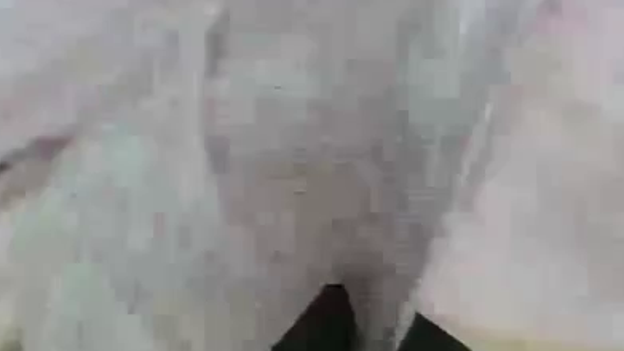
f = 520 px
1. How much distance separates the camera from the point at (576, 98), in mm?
I'd say 222 millimetres.
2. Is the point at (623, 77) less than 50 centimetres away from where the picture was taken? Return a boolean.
True
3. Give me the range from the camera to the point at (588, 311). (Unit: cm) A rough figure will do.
About 21 centimetres.
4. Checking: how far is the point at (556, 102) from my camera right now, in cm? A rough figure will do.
The camera is 22 centimetres from the point at (556, 102).
